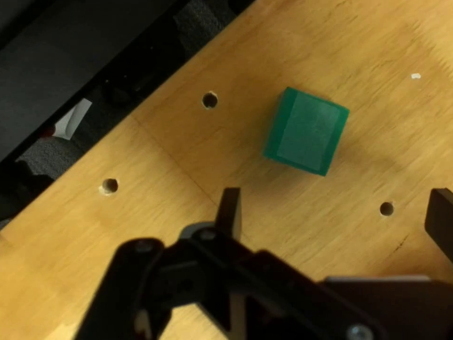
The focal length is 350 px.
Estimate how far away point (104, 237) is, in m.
0.218
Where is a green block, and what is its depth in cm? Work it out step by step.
Pixel: (307, 132)
Endpoints: (293, 166), (318, 97)
Size in pixels = √((318 - 293)² + (166 - 97)²) = 73 px
True size ≈ 4.1 cm
Depth = focal length · true size / size in pixels = 350 · 4.1 / 73 = 19.7 cm
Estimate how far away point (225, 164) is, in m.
0.217
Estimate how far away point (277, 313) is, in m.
0.080
